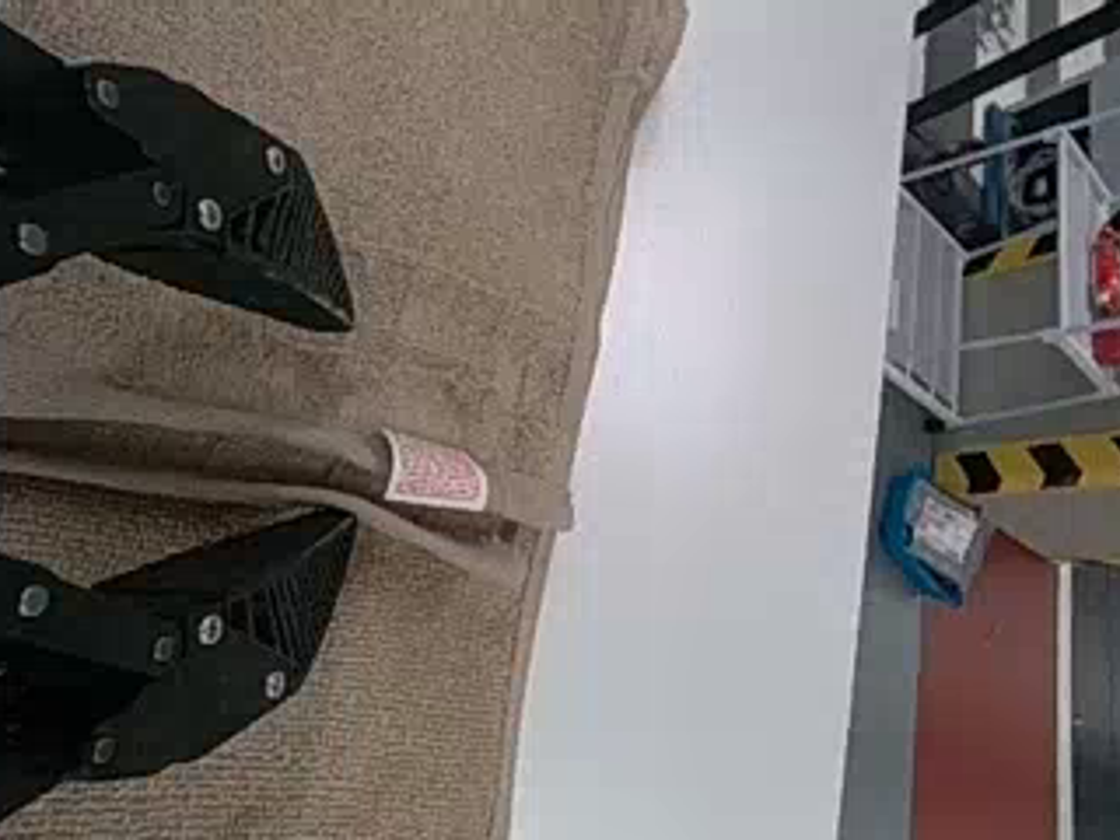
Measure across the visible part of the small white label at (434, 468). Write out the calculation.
Actual size ~ 1.8 cm
Edge pixels: (428, 506), (438, 444)
Size in the image = sqrt((438 - 428)**2 + (506 - 444)**2) = 63 px
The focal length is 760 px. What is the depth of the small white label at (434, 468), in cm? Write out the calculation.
Depth = focal length * actual size / size in the image = 760 * 1.8 / 63 = 21.7 cm
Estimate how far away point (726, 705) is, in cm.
29.8
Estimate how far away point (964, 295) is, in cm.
217.6
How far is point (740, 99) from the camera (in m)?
0.365
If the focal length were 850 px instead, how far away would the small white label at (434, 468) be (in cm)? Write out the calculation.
Depth = focal length * actual size / size in the image = 850 * 1.8 / 63 = 24.3 cm
